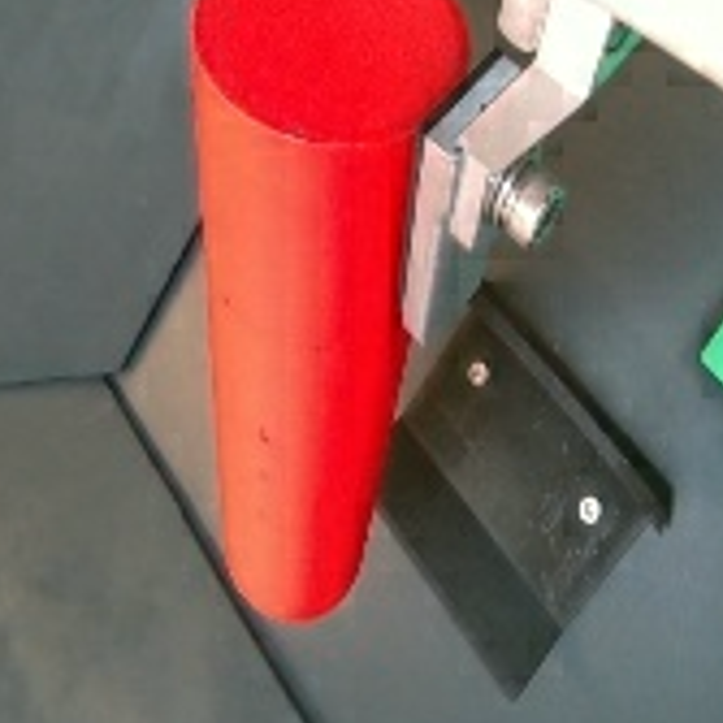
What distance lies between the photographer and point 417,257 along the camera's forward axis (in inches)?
4.52

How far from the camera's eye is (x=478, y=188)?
98mm

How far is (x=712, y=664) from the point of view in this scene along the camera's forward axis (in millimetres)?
338

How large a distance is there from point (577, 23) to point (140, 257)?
407mm

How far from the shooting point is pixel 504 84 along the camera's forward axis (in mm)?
102

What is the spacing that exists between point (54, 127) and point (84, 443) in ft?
0.544

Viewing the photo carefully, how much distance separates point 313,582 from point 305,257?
103mm

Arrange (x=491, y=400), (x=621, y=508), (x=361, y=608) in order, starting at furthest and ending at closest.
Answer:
(x=361, y=608) > (x=491, y=400) > (x=621, y=508)

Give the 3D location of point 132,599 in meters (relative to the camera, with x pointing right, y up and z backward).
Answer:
(-0.149, -0.116, -0.431)

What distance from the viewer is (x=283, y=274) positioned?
12.1 cm

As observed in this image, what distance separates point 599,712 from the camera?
0.359 metres

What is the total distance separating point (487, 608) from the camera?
1.165 ft

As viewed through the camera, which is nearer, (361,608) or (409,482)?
(409,482)

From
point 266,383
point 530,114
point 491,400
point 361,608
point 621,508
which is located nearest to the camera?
point 530,114

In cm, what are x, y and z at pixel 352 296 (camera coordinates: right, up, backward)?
(-0.2, 0.9, -12.4)

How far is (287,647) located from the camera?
1.423ft

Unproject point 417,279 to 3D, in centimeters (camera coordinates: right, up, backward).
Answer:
(1.0, 1.1, -11.8)

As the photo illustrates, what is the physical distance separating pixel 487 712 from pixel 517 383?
13.8 centimetres

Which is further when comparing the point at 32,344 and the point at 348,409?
the point at 32,344

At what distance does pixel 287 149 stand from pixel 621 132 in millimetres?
296

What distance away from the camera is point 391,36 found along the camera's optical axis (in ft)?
0.368

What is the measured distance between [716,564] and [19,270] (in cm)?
43.4
